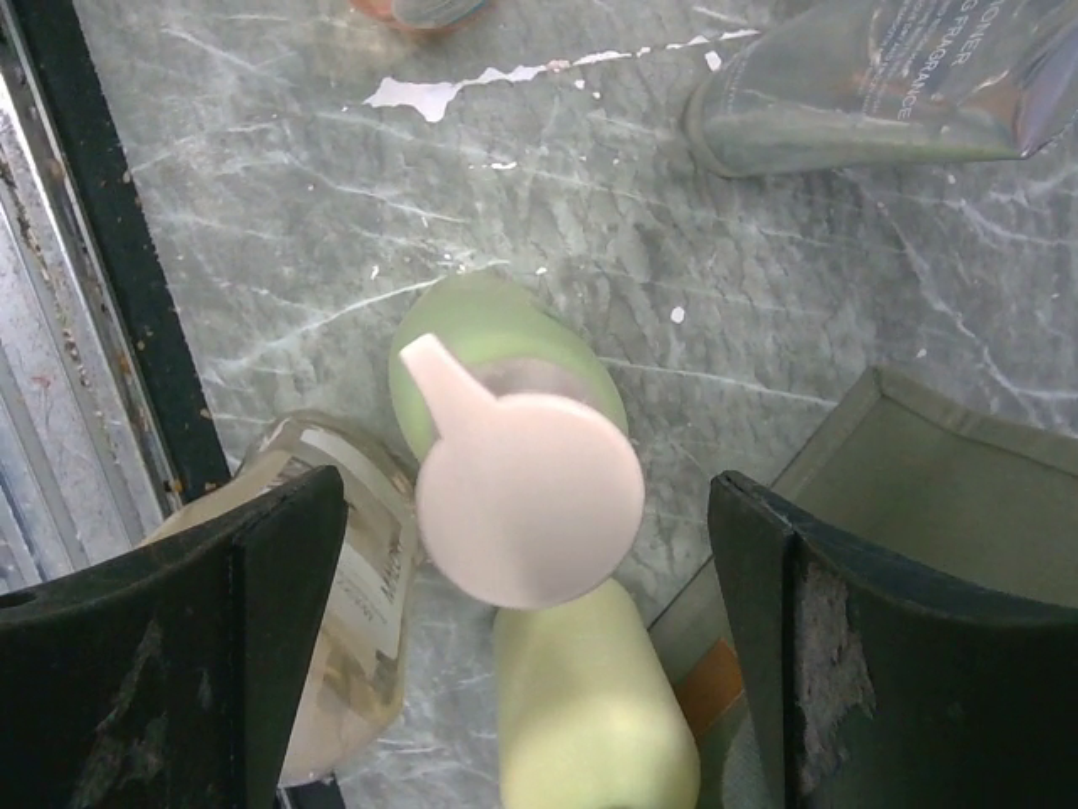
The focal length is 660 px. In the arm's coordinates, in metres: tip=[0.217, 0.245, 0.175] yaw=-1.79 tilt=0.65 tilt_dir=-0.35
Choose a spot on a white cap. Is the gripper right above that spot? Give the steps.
White cap: at (529, 489)
Going straight down, the gripper lands at: (538, 474)
Error right in the picture ≈ -0.003 m
Error up in the picture ≈ 0.002 m
Picture right, in the arm's axes = (cos(yaw), sin(yaw)) = (cos(-1.79), sin(-1.79)) = (-0.217, -0.976)
Picture up, in the arm's axes = (-sin(yaw), cos(yaw)) = (0.976, -0.217)
Move = error right × picture right + error up × picture up = -0.003 × (-0.217, -0.976) + 0.002 × (0.976, -0.217) = (0.003, 0.002) m
New position = tip + move = (0.217, 0.245) + (0.003, 0.002) = (0.220, 0.247) m
Length of the move = √(0.003² + 0.002²) = 0.004 m
Lined up (within 0.02 m)? 0.004 < 0.02, so yes
